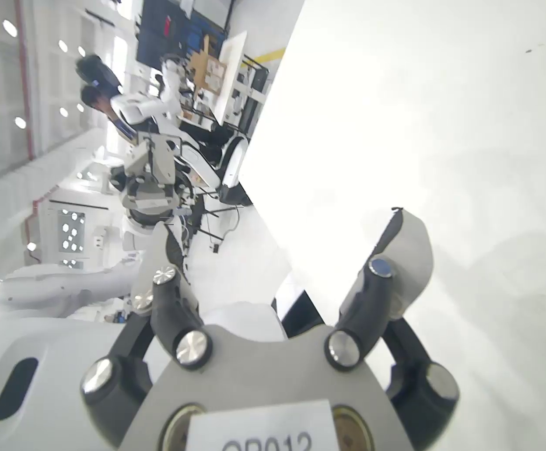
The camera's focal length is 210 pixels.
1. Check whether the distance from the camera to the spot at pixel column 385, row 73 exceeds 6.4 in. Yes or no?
yes
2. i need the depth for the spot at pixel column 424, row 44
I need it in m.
about 0.228 m
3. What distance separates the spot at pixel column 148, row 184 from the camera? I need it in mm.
about 252 mm
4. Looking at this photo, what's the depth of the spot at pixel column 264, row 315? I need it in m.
about 0.554 m
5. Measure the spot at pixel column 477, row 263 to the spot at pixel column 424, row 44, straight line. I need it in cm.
about 26.5 cm
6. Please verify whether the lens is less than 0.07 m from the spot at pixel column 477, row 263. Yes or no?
no
